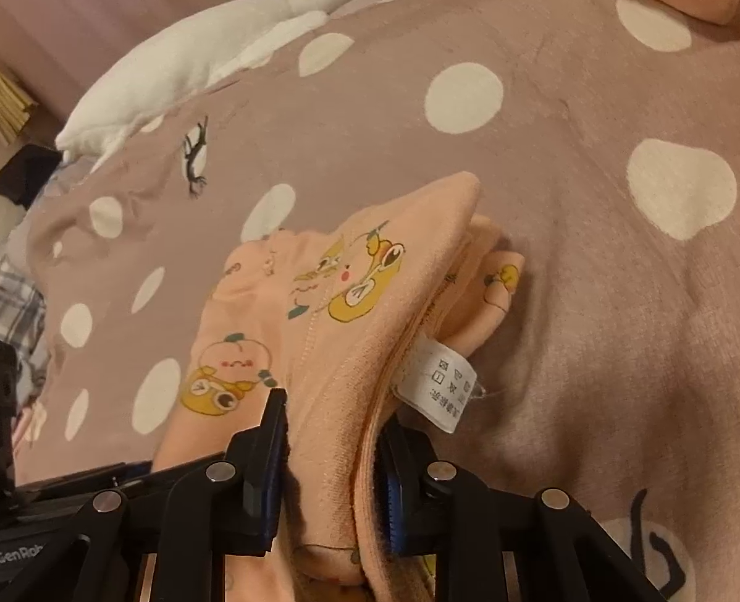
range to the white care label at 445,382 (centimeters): 10.4
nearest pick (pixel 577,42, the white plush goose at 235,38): pixel 577,42
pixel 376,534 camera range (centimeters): 7.8
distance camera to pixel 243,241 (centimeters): 33.2
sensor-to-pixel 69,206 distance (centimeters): 46.3
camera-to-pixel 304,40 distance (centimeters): 35.9
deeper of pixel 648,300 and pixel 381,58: pixel 381,58
